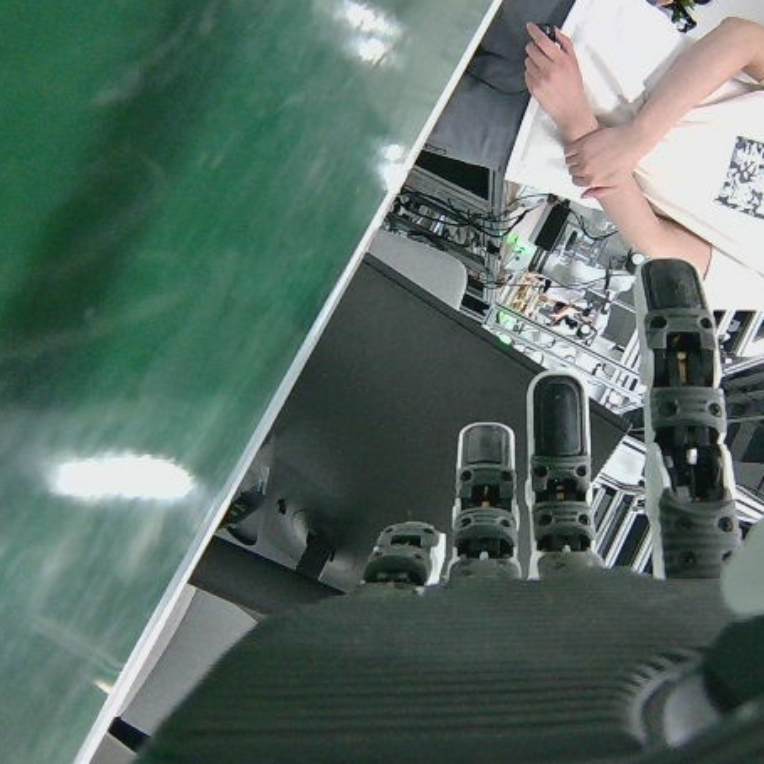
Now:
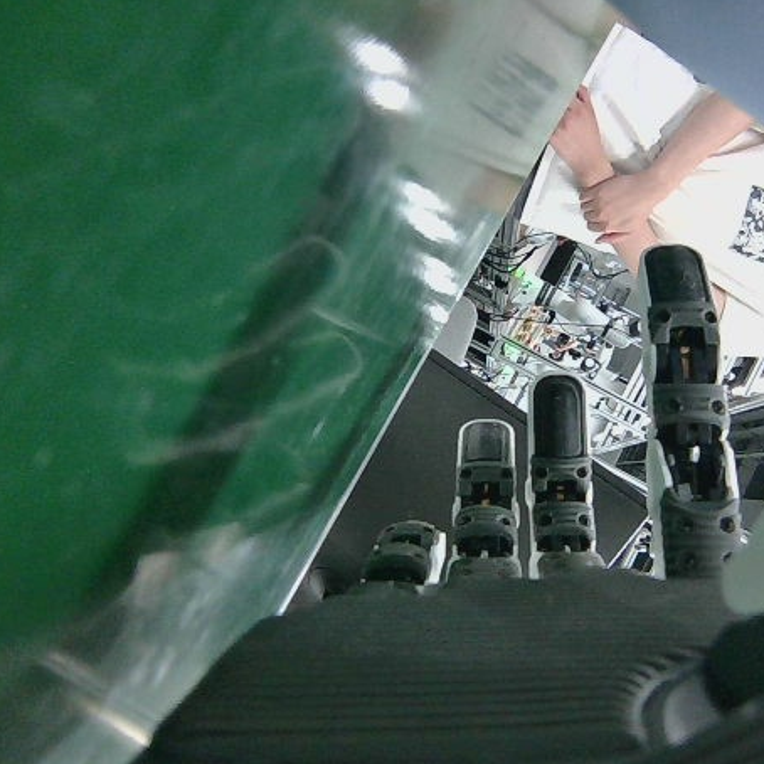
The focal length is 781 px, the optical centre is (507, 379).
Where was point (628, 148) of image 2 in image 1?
[612, 101]
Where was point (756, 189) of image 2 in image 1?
[741, 139]
